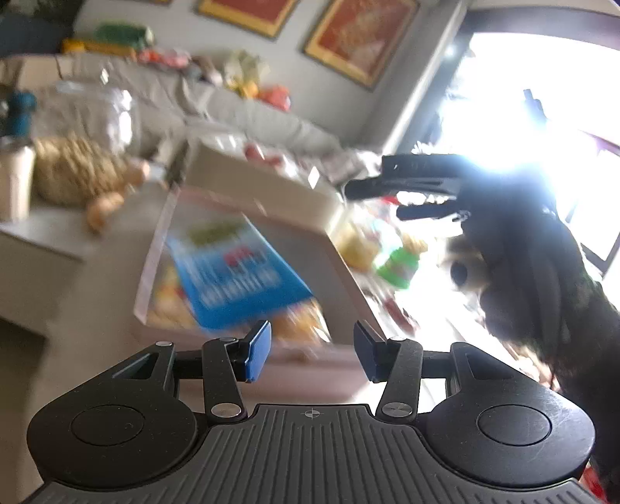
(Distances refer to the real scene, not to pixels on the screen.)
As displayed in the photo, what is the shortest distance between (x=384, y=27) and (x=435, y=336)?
255.7cm

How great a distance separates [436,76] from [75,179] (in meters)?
2.412

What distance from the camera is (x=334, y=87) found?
2.060 meters

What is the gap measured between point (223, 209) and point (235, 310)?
156 mm

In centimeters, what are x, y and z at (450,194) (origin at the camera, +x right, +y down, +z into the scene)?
(10.0, -4.5, 19.1)

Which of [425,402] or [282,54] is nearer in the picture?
[425,402]

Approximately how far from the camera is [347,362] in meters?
0.212

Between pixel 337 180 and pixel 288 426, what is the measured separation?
1716mm

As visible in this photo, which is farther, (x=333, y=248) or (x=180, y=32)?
(x=180, y=32)

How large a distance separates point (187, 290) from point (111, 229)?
164 mm

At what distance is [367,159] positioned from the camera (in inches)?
68.27

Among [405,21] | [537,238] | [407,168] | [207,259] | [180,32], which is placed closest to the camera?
[537,238]

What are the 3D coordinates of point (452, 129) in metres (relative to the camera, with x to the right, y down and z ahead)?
(1.543, -1.407, 2.724)

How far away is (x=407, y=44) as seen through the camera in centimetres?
191.9

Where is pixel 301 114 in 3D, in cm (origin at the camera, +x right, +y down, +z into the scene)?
(-8.3, -112.0, 209.5)

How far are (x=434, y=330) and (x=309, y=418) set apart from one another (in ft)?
1.501

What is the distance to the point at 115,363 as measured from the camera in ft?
0.536

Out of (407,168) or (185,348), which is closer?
(185,348)

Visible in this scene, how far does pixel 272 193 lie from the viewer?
395mm

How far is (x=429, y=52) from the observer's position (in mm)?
1706

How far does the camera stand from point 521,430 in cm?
4.5

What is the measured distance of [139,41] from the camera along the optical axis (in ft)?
4.269

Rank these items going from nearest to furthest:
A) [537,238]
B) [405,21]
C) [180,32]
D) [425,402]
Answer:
[537,238] → [425,402] → [180,32] → [405,21]
